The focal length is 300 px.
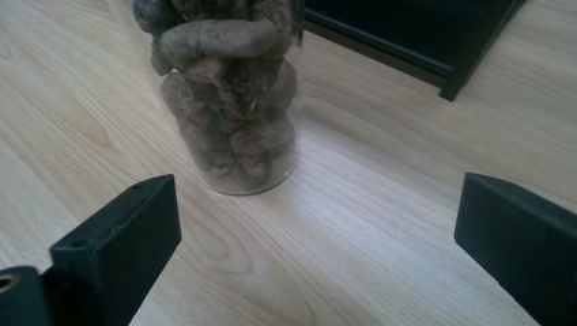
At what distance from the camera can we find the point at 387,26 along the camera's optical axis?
19.1 cm

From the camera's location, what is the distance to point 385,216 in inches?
5.07

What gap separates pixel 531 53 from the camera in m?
0.196

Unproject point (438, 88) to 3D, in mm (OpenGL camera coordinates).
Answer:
(90, 44, -175)

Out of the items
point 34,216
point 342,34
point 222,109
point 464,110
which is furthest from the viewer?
point 342,34

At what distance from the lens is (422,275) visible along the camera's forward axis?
115 mm

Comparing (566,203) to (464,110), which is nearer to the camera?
(566,203)

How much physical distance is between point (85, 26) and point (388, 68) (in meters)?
0.221

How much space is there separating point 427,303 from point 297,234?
55 mm

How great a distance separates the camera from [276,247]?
0.122 meters

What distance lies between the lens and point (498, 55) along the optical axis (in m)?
0.195

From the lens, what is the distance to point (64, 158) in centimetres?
14.9

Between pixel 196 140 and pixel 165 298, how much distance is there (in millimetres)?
61

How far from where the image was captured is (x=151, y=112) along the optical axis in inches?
6.58

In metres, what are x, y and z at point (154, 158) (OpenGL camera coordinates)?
(-0.067, 0.002, -0.149)

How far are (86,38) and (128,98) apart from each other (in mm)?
80
